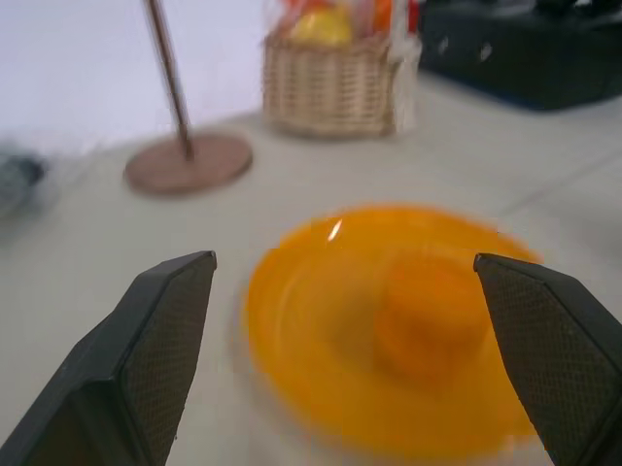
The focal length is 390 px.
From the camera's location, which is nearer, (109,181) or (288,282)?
(288,282)

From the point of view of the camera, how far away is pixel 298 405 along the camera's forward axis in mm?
184

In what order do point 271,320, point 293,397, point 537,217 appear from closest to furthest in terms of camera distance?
1. point 293,397
2. point 271,320
3. point 537,217

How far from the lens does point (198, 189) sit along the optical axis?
0.394m

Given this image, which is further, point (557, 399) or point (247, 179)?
point (247, 179)

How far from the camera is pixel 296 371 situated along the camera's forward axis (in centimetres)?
21.0

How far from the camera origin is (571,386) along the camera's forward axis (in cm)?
6.6

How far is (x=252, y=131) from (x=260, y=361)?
0.370 meters

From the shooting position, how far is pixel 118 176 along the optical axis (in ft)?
1.419

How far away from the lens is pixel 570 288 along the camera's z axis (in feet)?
0.241

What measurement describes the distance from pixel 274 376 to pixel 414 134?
394 millimetres

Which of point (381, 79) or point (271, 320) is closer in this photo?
point (271, 320)

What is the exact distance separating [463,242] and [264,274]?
14.8 cm

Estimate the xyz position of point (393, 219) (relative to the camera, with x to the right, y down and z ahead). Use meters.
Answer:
(0.065, -0.012, 0.305)

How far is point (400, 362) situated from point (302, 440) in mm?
64

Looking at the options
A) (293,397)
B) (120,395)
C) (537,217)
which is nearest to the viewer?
(120,395)

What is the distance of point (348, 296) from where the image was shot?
26.1 cm

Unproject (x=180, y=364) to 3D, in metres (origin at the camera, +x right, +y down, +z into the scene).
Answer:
(-0.026, 0.026, 0.076)

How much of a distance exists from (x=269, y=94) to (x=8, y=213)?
1.057 feet

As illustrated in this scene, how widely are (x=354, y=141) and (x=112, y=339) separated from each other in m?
0.450

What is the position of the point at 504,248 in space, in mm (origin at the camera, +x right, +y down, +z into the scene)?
(136, 10, 267)

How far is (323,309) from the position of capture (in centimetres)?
25.3

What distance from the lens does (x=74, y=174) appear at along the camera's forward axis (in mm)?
439
